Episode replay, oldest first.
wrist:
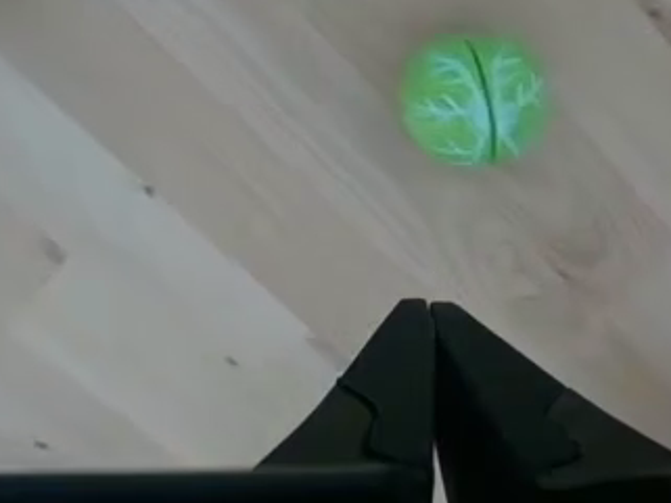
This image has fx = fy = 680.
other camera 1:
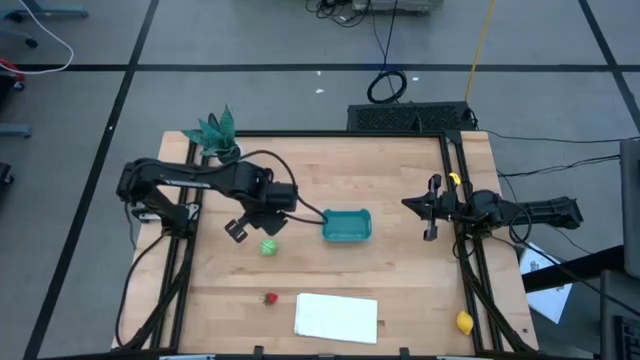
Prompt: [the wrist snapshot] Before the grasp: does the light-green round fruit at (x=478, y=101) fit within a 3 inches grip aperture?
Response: yes

